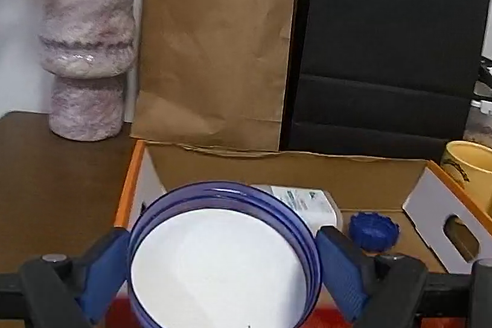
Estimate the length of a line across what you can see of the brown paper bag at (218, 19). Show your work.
Actual size ≈ 20.4 cm
Edges: (143, 12), (290, 27)
Size in the image = √((290 − 143)² + (27 − 12)²) = 148 px
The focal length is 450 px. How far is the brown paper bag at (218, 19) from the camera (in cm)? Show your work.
Distance from the camera = focal length × actual size / size in the image = 450 × 20.4 / 148 = 62.0 cm
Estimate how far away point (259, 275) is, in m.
0.145
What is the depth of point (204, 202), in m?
0.160
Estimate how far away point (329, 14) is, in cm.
53.8
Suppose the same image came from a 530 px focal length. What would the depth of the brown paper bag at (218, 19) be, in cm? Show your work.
Distance from the camera = focal length × actual size / size in the image = 530 × 20.4 / 148 = 73.1 cm
